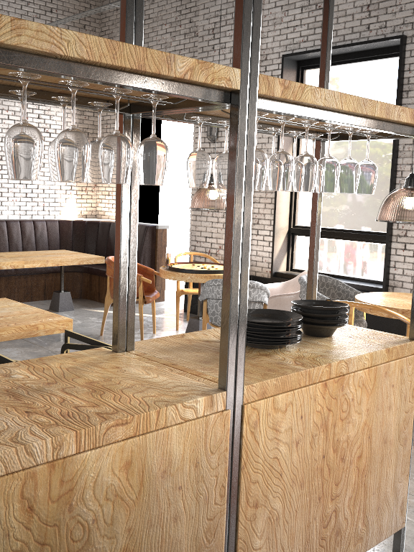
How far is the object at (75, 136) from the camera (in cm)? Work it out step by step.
Edges: (73, 79), (72, 181)
Physical size ~ 28.2 cm
Size in pixels = sqrt((73 - 72)**2 + (181 - 79)**2) = 102 px
Focal length ~ 640 px
Depth = focal length * physical size / size in pixels = 640 * 28.2 / 102 = 176.9 cm
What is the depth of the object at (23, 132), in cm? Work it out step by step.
Edges: (24, 71), (23, 180)
Physical size ~ 28.3 cm
Size in pixels = sqrt((24 - 23)**2 + (180 - 71)**2) = 109 px
Depth = focal length * physical size / size in pixels = 640 * 28.3 / 109 = 166.2 cm
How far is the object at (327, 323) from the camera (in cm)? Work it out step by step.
Edges: (302, 321), (347, 322)
Physical size ~ 20.2 cm
Size in pixels = sqrt((347 - 302)**2 + (322 - 321)**2) = 45 px
Depth = focal length * physical size / size in pixels = 640 * 20.2 / 45 = 287.3 cm
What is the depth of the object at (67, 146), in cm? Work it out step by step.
Edges: (63, 96), (63, 181)
Physical size ~ 27.7 cm
Size in pixels = 181 - 96 = 85 px
Depth = focal length * physical size / size in pixels = 640 * 27.7 / 85 = 208.6 cm
